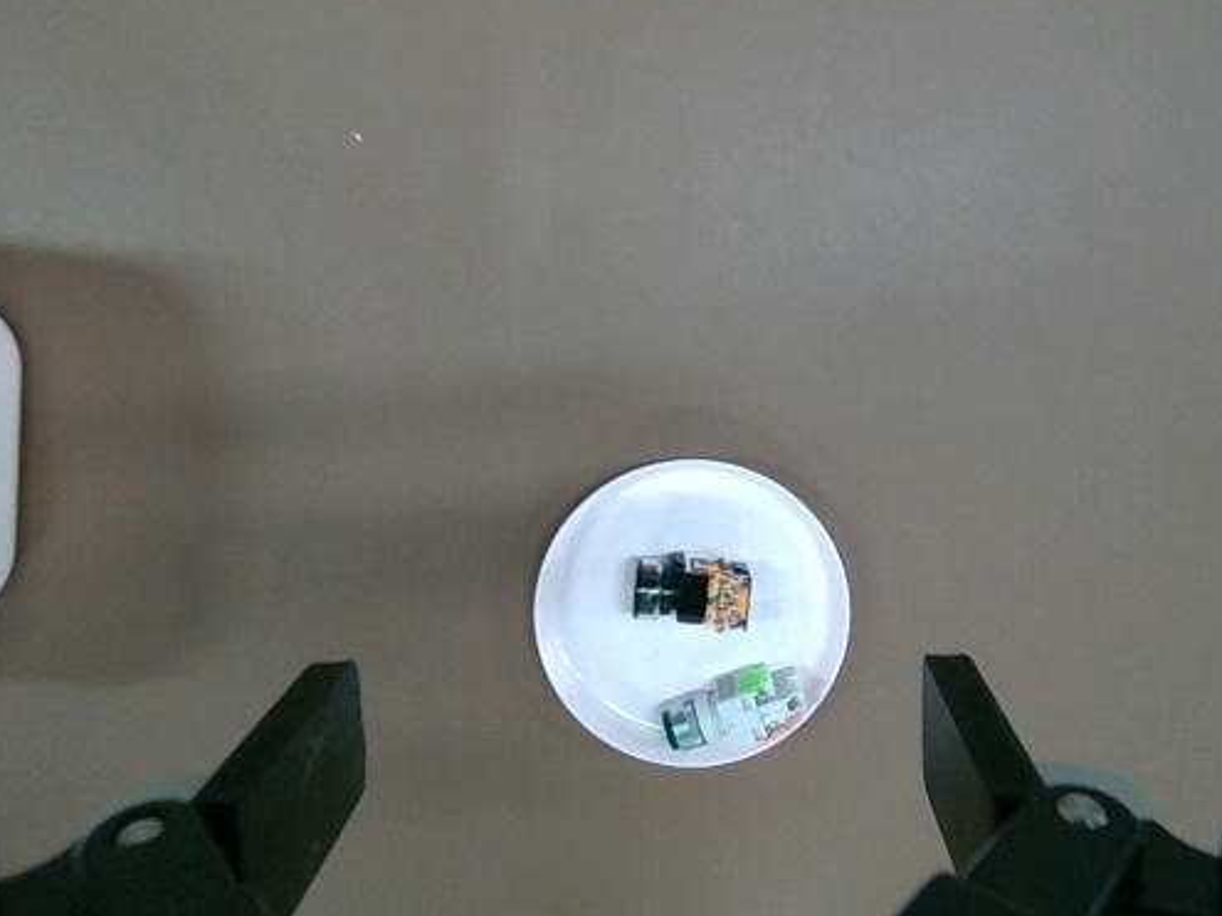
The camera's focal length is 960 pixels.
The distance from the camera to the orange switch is 54.5 cm.
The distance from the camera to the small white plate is 56.9 cm.
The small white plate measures 18.6 cm across.
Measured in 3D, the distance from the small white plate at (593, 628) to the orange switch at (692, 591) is 7.0 cm.
